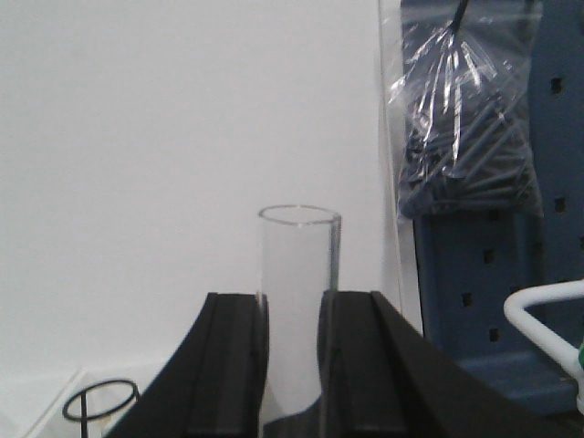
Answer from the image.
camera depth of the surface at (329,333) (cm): 10.0
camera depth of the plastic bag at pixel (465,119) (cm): 55.8
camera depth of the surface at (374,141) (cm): 63.5
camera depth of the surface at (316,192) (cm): 64.0
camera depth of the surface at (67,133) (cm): 61.3
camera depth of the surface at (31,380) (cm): 64.4
